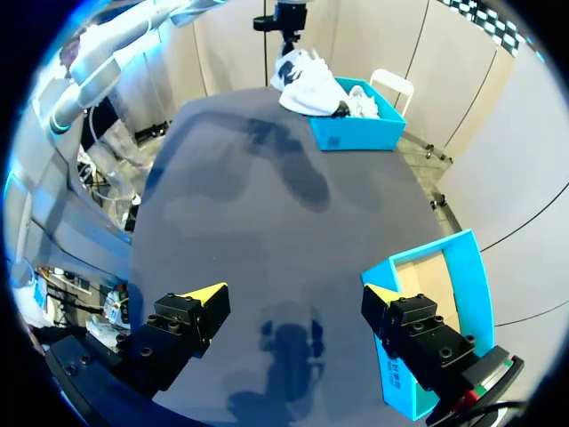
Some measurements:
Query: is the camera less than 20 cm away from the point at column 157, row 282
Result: no
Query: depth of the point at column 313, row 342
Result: 34.2 cm from the camera.
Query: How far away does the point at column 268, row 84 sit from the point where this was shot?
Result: 146.2 cm, roughly.
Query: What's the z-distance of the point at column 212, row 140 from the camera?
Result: Approximately 60.9 cm.
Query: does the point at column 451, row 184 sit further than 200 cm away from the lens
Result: no
